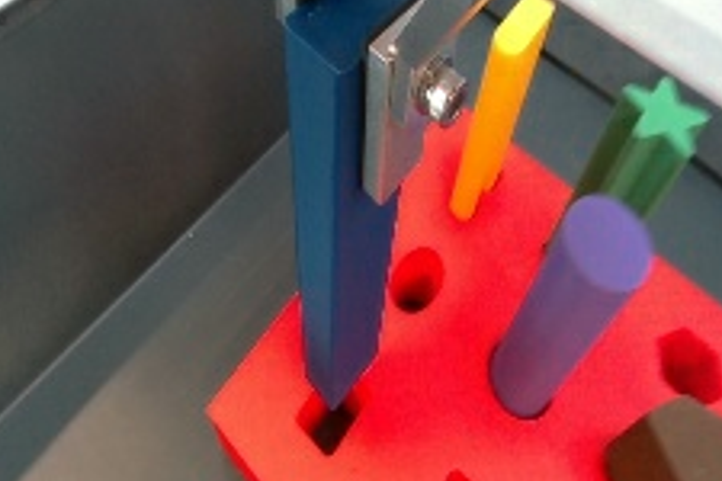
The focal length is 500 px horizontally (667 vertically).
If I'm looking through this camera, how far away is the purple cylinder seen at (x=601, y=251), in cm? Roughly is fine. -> Approx. 18 centimeters.
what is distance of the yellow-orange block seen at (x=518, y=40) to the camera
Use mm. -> Approx. 232 millimeters.
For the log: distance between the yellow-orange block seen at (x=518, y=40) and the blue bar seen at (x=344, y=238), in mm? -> Approx. 128 millimeters.
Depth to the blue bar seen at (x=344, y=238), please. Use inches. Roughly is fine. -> Approx. 6 inches.
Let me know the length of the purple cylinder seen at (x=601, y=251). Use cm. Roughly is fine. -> Approx. 10 centimeters.
